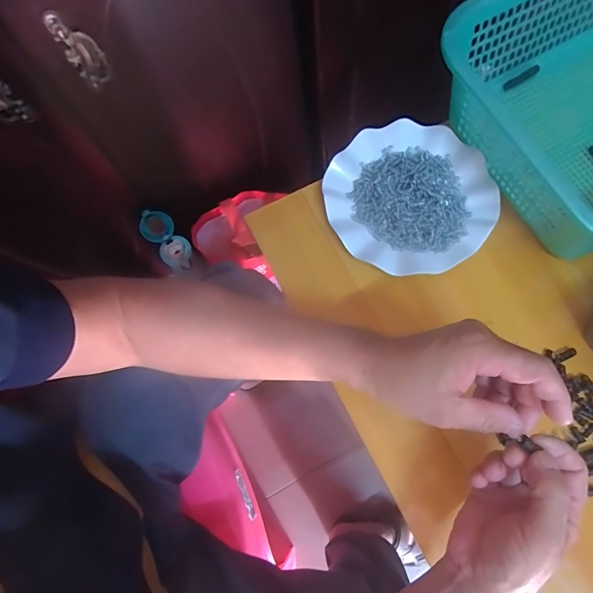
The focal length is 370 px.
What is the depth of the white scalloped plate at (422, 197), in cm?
41.8
